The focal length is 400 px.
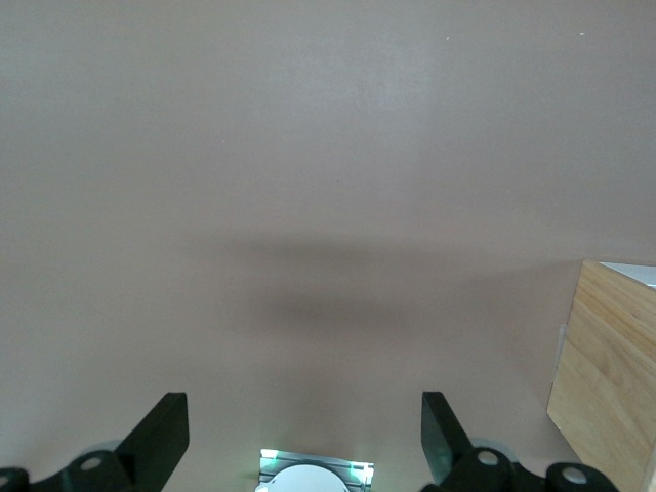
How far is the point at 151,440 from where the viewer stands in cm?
11.9

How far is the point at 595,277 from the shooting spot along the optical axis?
547 mm

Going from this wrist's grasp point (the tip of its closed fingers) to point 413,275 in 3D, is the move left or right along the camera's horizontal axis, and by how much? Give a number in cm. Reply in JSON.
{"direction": "right", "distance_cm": 13.3}

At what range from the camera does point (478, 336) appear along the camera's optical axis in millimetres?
613

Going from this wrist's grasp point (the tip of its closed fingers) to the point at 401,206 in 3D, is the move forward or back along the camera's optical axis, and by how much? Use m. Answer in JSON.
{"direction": "forward", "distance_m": 0.401}

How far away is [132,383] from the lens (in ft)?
2.216

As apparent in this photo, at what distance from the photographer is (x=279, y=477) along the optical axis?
67.1 centimetres

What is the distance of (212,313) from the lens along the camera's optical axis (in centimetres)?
62.9

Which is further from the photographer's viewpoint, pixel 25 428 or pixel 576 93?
pixel 25 428

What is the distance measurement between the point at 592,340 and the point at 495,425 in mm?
221

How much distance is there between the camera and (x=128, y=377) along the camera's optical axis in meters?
0.673

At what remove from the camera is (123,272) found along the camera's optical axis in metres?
0.620

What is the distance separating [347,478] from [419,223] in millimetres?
471

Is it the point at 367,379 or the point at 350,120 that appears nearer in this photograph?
the point at 350,120

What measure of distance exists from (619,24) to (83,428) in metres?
1.026

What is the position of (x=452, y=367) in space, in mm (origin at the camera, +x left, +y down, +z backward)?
(-193, 186, -630)

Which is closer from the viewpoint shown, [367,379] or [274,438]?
[367,379]

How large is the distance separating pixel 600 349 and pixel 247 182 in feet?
1.741

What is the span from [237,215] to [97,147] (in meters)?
0.222

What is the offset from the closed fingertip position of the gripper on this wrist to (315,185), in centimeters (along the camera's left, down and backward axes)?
(1.3, -15.5, -40.0)

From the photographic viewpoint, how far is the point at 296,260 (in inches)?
23.51

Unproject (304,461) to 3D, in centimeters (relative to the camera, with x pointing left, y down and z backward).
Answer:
(4.7, 37.3, -69.8)

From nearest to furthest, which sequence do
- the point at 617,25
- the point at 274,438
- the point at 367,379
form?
the point at 617,25 → the point at 367,379 → the point at 274,438

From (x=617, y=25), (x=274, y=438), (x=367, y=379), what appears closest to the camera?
(x=617, y=25)

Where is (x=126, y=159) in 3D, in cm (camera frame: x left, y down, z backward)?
(29.6, -13.2, -57.0)

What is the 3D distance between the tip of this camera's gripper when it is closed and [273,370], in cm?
51.2

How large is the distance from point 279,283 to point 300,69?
30.5cm
